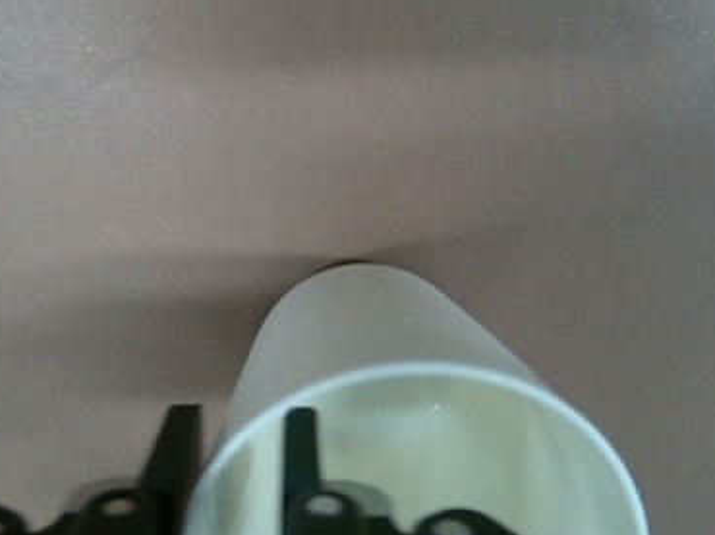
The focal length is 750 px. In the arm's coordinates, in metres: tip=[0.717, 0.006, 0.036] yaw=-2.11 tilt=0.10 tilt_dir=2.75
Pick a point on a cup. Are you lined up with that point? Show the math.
Cup: at (437, 418)
Going straight down, the gripper lands at: (239, 476)
Offset right in the image ≈ 0.051 m
Offset up in the image ≈ -0.006 m (measured parallel to the ground, though from here the point appears above the landing spot)
Image right, in the arm's axes = (cos(yaw), sin(yaw)) = (cos(-2.11), sin(-2.11)) = (-0.513, -0.858)
Image up, in the arm's axes = (-sin(yaw), cos(yaw)) = (0.858, -0.513)
Move = offset right * image right + offset up * image up = 0.051 * (-0.513, -0.858) + (-0.006) * (0.858, -0.513) = (-0.031, -0.041) m
Goal = tip + move = (0.717, 0.006) + (-0.031, -0.041) = (0.686, -0.035) m
Distance to move = sqrt((-0.031)^2 + (-0.041)^2) = 0.051 m
Lined up (within 0.02 m)? 0.051 >= 0.02, so no
